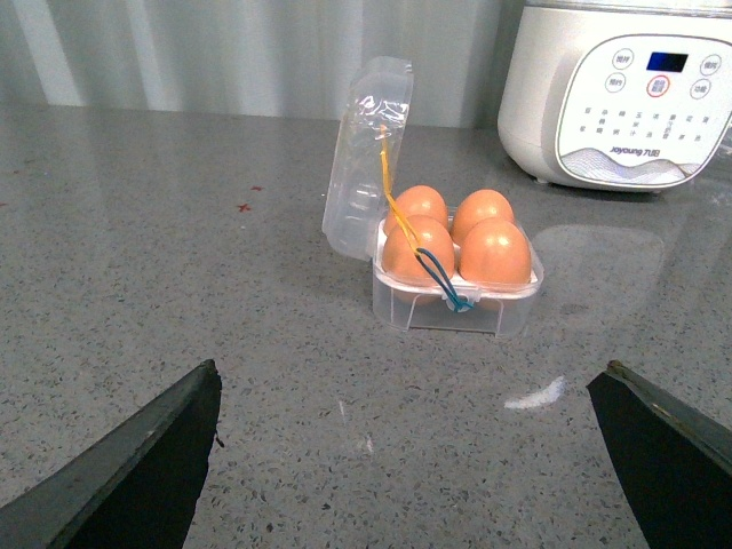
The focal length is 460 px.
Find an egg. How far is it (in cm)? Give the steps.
Location: (486, 203)
Edge pixels: (452, 225), (507, 200)
Apparent size = √((507 - 452)² + (225 - 200)²) = 60 px
Actual size ≈ 3.9 cm
Depth = focal length · actual size / apparent size = 460 · 3.9 / 60 = 29.9 cm
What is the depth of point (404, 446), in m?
0.203
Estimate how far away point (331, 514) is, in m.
0.175
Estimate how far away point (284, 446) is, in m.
0.200
